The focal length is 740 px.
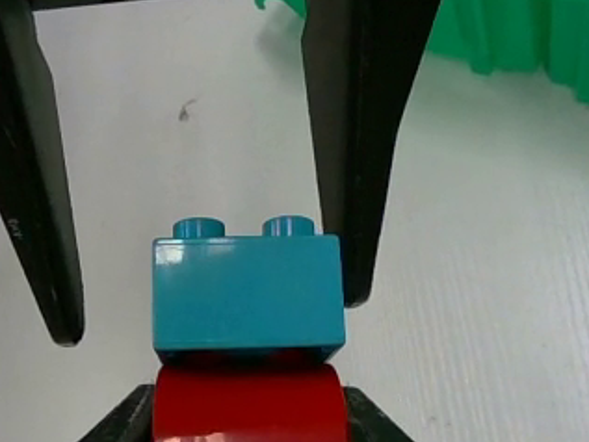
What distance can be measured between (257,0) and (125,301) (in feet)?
0.651

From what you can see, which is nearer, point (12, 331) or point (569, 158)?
point (569, 158)

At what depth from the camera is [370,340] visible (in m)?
0.361

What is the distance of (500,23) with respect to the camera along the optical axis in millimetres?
375

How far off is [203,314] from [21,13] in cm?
6.3

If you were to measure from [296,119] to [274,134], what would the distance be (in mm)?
16

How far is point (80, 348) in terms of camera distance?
408 millimetres

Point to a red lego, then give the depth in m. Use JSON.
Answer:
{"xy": [248, 420], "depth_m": 0.114}

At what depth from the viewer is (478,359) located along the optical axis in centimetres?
34.1

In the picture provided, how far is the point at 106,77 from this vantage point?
51.1 cm

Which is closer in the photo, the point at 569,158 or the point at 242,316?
the point at 242,316

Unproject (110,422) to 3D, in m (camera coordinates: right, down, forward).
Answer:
(-0.031, 0.033, 0.117)

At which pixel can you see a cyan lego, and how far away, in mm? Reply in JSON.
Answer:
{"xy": [248, 296], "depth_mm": 118}

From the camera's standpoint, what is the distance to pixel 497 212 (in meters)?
0.377

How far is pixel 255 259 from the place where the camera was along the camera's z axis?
0.394 feet

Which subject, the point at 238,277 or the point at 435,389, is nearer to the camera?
the point at 238,277

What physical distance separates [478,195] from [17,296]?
277mm

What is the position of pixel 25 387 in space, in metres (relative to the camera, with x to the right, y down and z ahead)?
(-0.155, 0.095, 0.405)

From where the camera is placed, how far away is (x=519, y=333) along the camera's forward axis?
342 mm
